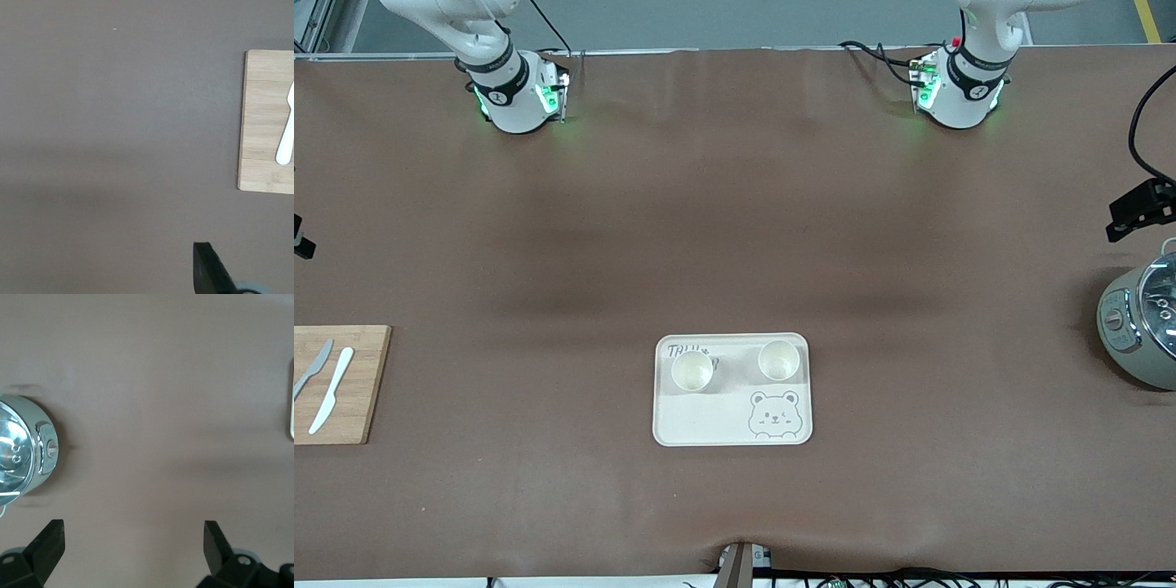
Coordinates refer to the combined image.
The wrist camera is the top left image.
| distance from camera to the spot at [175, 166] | 0.61 meters. |
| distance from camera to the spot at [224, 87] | 0.60 meters. |
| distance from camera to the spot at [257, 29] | 0.59 meters. |
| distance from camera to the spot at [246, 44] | 0.59 meters. |
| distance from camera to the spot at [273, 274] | 0.63 meters. |
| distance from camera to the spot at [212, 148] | 0.61 meters. |
